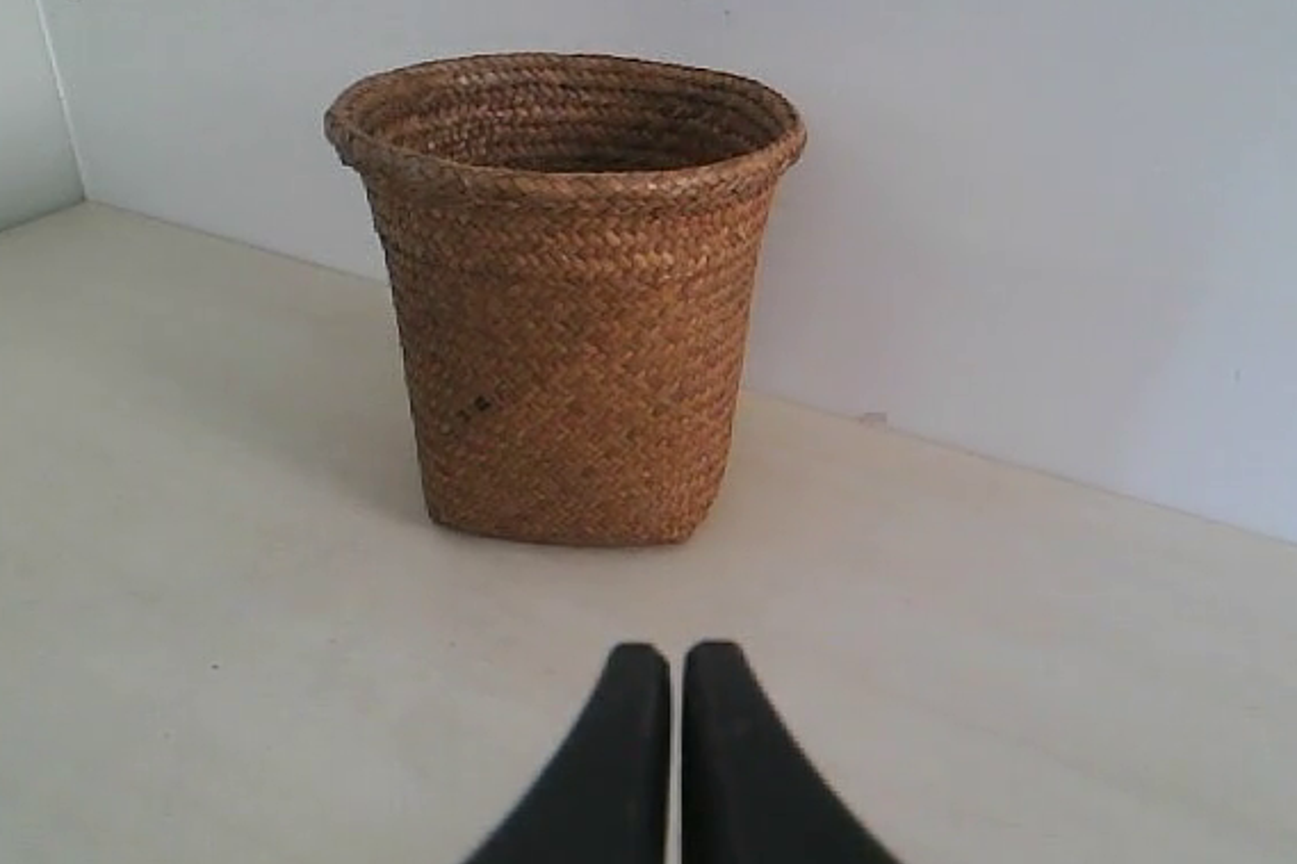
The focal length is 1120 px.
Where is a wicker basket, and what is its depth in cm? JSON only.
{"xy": [570, 206], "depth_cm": 52.4}
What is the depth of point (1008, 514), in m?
0.712
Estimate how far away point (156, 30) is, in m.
0.950
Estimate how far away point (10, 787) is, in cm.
50.4
